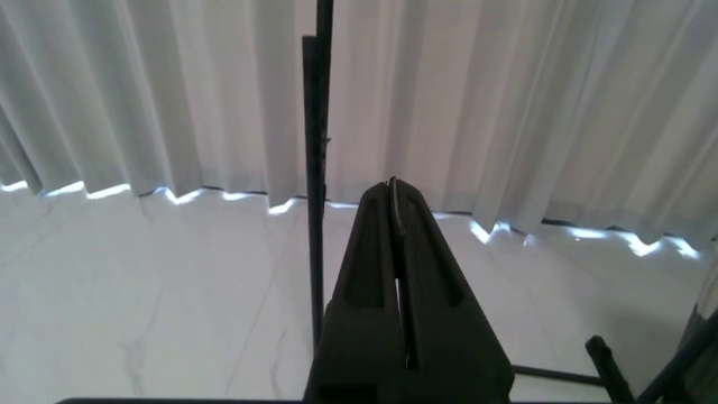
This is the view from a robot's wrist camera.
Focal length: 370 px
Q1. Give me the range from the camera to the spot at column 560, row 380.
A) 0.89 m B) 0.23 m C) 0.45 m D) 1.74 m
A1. A) 0.89 m

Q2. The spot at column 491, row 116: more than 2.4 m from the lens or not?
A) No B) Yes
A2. A) No

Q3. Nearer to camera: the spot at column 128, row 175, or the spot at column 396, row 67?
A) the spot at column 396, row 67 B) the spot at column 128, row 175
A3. A) the spot at column 396, row 67

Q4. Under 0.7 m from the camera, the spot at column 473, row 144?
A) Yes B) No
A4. B) No

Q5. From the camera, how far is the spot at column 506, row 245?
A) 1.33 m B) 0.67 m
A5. A) 1.33 m

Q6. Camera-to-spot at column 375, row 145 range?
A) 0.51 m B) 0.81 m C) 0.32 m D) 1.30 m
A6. D) 1.30 m

